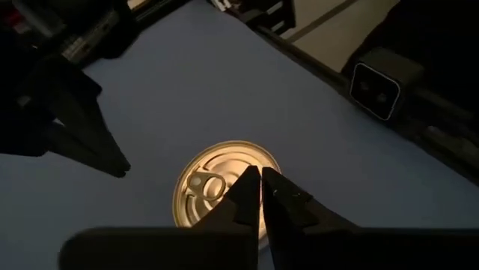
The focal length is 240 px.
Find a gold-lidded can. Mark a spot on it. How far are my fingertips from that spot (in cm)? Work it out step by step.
Where the fingertips would meet: at (263, 179), depth ≈ 11.0 cm
Gold-lidded can: at (212, 172), depth ≈ 19.2 cm
Forward = object depth − fingertip depth = 19.2 − 11.0 = 8.2 cm
Right of the fingertips ≈ -3.3 cm
Down from the fingertips ≈ 0.9 cm
Distance = √(forward² + right² + down²) = √(8.2² + (-3.3)² + 0.9²) = 8.9 cm
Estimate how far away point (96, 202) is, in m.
0.27
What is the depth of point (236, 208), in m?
0.07
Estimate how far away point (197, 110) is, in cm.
29.5
